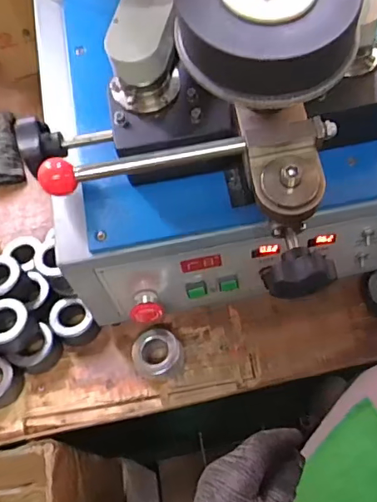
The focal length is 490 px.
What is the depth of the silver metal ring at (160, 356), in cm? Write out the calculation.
Edge pixels: (131, 353), (183, 353)
Real size: about 7.0 cm
Size in the image = 183 - 131 = 52 px
Distance from the camera = focal length * real size / size in the image = 490 * 7.0 / 52 = 66.0 cm
